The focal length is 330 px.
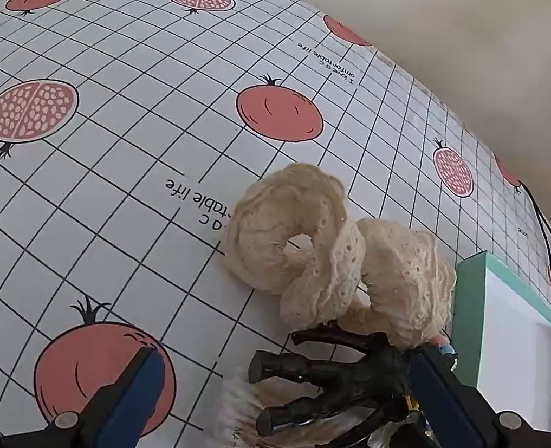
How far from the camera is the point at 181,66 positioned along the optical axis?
24.2 centimetres

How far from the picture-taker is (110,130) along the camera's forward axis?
19.4cm

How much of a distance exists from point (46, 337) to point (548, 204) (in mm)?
655

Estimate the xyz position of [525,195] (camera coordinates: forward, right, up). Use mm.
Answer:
(410, 388, 55)

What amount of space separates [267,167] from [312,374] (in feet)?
0.484

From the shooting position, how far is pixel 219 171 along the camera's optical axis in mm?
211

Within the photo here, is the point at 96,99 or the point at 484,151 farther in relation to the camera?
the point at 484,151

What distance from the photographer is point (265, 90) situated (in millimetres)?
263

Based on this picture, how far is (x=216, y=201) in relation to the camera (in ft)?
0.658

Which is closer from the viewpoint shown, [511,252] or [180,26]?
[180,26]

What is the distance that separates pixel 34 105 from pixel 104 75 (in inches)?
2.30

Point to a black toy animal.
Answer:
[341, 382]

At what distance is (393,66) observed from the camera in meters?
0.381

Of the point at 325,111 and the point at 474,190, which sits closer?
the point at 325,111

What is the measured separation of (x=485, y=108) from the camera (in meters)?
0.409

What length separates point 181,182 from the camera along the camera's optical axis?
7.78 inches

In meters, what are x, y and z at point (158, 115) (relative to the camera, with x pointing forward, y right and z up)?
(0.213, -0.081, 0.077)

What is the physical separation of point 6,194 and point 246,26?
27.2 cm
